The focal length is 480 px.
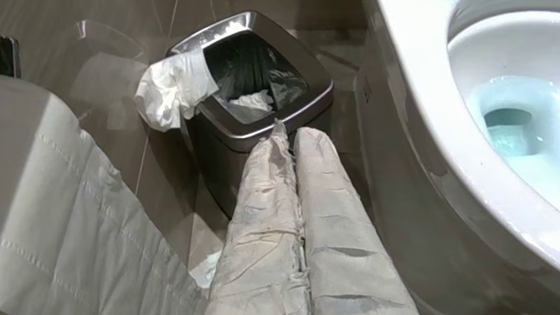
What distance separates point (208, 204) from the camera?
88.0 cm

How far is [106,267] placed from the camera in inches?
10.46

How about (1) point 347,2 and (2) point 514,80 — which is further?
(1) point 347,2

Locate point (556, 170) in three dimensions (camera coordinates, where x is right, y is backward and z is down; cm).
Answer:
(34.5, -61.5, 1.7)

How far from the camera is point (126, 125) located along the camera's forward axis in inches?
21.84

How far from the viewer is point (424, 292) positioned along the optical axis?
751 mm

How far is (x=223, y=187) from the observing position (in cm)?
73.2

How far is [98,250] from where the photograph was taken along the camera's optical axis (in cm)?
25.7

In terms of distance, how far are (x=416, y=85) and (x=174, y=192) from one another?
16.91 inches

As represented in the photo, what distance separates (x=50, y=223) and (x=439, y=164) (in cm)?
34.1

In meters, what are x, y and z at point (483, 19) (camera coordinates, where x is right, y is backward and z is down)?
(0.254, -0.619, -0.174)

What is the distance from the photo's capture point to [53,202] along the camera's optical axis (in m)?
0.217

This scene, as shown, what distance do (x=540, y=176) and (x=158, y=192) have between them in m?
0.510

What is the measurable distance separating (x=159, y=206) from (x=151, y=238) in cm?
36.7

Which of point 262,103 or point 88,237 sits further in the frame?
point 262,103

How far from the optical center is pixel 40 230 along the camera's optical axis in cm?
20.6

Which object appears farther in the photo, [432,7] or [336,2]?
[336,2]
